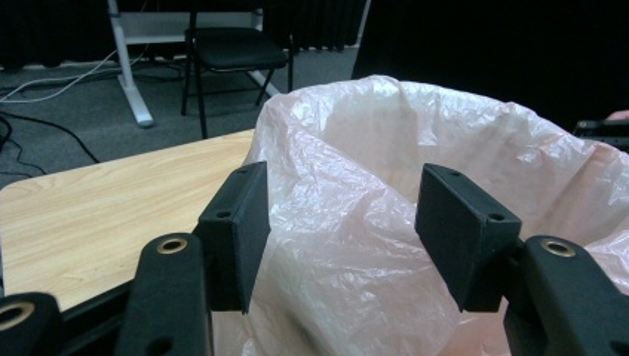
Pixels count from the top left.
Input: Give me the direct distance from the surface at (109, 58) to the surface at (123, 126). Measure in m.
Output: The distance is about 0.621 m.
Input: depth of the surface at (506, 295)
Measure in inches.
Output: That's 2.9 in.
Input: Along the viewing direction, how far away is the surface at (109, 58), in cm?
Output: About 189.4 cm.
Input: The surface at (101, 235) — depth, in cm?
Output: About 40.6 cm.
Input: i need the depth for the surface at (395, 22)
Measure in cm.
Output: It's about 153.4 cm away.
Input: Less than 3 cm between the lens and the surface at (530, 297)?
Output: nope
